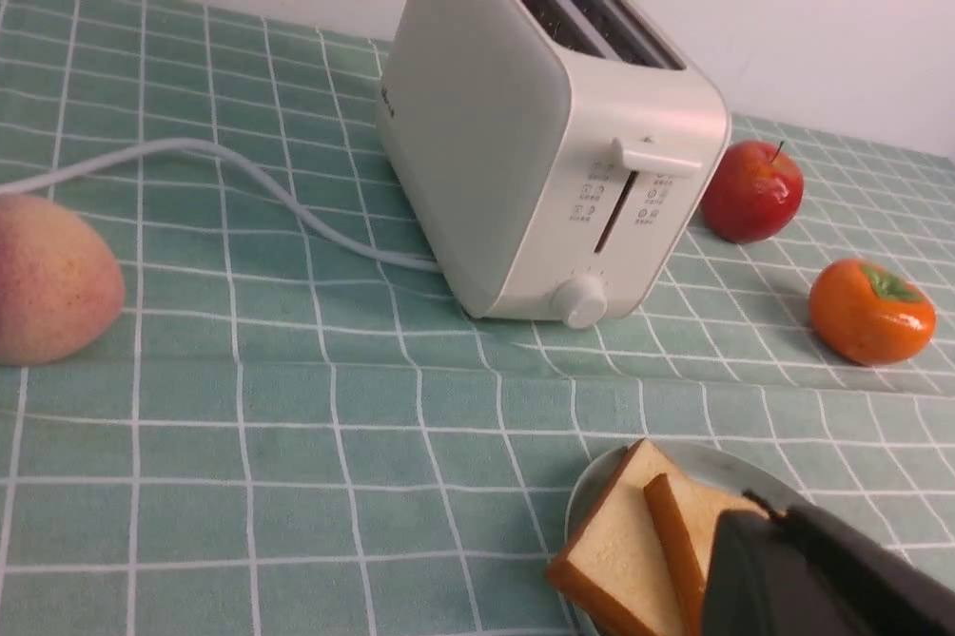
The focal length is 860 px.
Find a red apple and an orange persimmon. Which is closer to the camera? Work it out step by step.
Red apple: pixel (753, 193), depth ≈ 66.9 cm
Orange persimmon: pixel (868, 312), depth ≈ 60.0 cm
Depths: 60.0 < 66.9
Closer: orange persimmon
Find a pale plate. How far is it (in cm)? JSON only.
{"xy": [707, 462], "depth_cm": 49.3}
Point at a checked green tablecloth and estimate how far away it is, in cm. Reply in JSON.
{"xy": [298, 495], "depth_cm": 39.5}
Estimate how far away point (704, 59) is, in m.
0.901
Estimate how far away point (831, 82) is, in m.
0.948
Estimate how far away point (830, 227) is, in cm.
82.8
